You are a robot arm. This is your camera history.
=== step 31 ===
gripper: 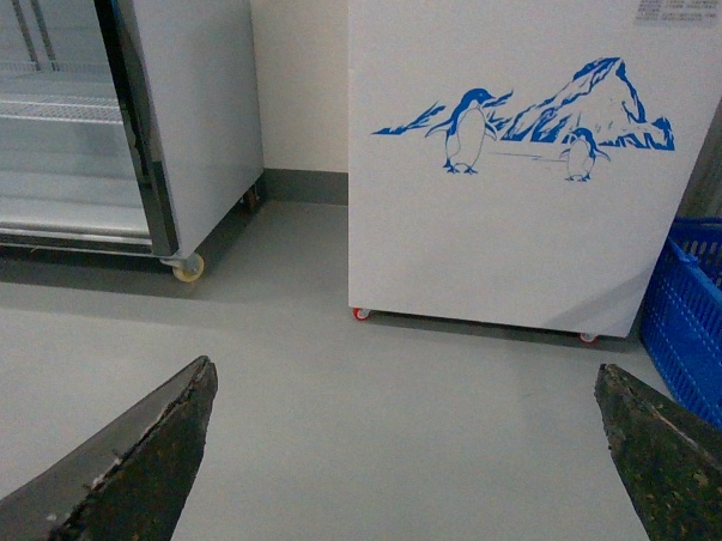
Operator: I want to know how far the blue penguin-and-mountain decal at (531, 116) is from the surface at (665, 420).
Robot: 0.637 meters
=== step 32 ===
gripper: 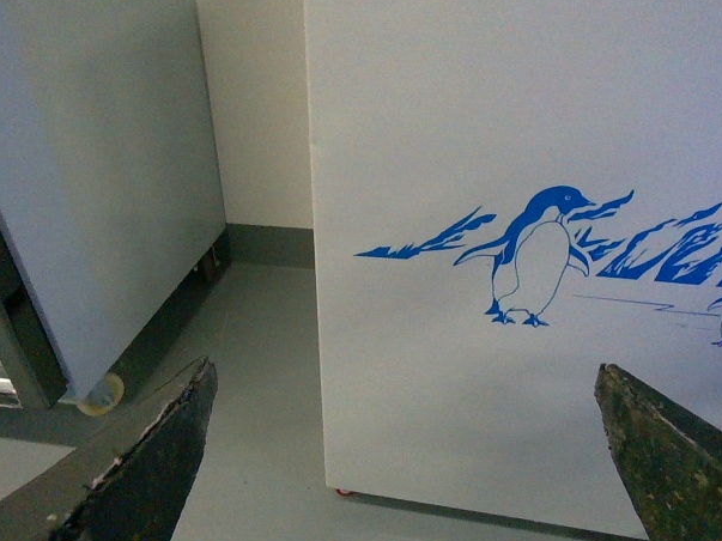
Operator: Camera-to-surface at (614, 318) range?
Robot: 0.390 meters
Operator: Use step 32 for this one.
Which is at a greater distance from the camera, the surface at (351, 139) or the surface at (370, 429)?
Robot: the surface at (370, 429)
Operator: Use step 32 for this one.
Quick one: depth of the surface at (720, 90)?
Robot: 0.297 meters
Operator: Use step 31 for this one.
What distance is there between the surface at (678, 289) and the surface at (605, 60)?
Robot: 0.378 meters
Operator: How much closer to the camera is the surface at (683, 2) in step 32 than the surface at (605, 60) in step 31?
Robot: 0.325 meters
